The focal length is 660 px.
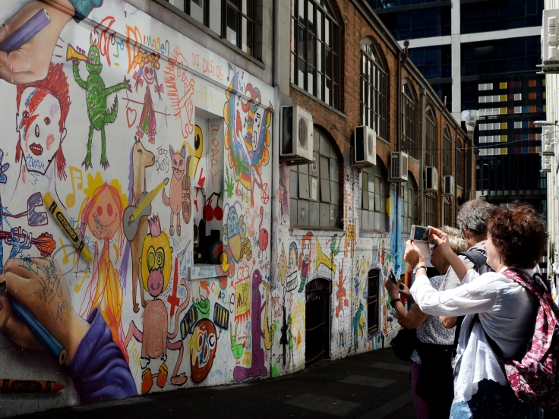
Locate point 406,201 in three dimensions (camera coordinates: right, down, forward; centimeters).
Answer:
(408, -26, 2149)

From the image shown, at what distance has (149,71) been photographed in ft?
24.8

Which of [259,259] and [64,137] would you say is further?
[259,259]

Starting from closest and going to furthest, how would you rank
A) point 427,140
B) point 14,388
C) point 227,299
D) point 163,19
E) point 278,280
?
point 14,388
point 163,19
point 227,299
point 278,280
point 427,140

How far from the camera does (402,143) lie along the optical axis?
2044cm

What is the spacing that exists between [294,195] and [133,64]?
552cm

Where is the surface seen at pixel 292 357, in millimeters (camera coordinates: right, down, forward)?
(217, 2596, 11672)

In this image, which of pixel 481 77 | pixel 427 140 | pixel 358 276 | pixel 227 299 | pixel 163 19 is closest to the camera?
pixel 163 19

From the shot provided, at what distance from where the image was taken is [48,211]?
236 inches

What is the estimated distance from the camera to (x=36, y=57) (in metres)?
5.88

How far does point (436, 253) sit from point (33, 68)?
390cm

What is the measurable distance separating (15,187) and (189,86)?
3322 mm

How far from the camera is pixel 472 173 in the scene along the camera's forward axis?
1455 inches

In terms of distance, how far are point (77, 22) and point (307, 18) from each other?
7.51 metres

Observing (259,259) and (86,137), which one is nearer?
(86,137)

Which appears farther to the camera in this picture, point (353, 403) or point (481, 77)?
point (481, 77)

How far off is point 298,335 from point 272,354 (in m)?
1.27

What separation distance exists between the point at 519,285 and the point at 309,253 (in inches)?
381

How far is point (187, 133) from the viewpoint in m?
8.45

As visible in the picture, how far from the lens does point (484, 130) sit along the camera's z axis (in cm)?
5150

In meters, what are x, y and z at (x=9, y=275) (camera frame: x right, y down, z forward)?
(-2.29, 0.56, 5.56)

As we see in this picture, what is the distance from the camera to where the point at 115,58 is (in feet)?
22.9

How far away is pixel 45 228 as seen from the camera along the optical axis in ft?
19.6
